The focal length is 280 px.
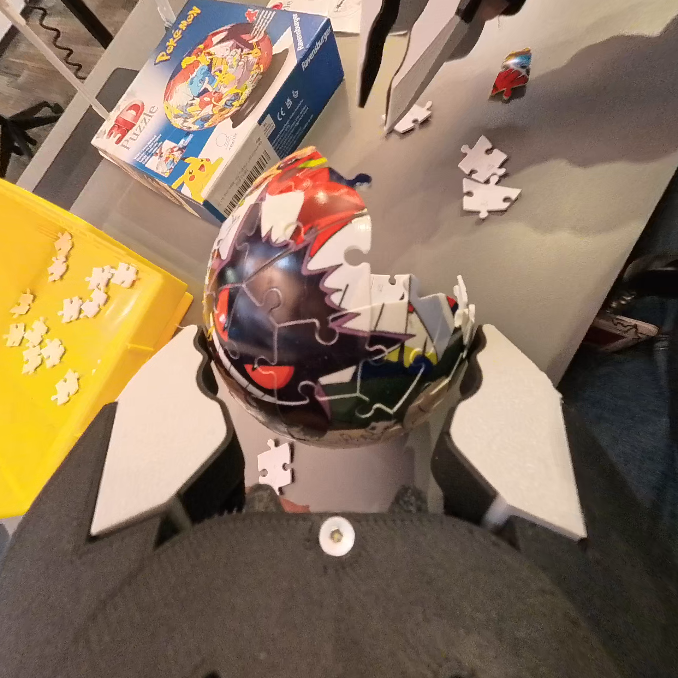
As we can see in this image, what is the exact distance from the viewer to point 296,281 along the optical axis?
8.2 cm

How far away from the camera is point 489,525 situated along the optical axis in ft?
0.198

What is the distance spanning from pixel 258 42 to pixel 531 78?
235 mm

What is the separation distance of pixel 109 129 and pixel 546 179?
1.346 feet

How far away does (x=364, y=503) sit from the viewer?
0.187 metres

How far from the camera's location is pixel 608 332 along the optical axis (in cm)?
20.2

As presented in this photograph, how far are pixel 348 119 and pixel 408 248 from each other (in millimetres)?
153

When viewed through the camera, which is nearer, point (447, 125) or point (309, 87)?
point (447, 125)

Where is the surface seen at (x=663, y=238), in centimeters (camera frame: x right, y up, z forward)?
(21.5, 6.7, 18.9)

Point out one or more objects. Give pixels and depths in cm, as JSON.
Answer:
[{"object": "partly built puzzle ball", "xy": [293, 330], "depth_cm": 8.3}, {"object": "yellow bin", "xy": [33, 422], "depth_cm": 28.6}, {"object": "blue puzzle box", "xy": [220, 102], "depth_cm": 25.6}]

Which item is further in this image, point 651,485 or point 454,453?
point 651,485

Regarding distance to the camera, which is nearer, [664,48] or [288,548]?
[288,548]

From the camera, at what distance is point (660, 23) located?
199 mm

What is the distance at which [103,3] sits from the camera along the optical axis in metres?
2.331

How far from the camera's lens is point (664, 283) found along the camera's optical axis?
15.8 centimetres

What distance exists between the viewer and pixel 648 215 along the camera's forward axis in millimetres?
175

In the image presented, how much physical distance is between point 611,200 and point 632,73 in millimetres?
100

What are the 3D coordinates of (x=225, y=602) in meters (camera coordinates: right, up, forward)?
(-0.017, -0.039, 0.042)
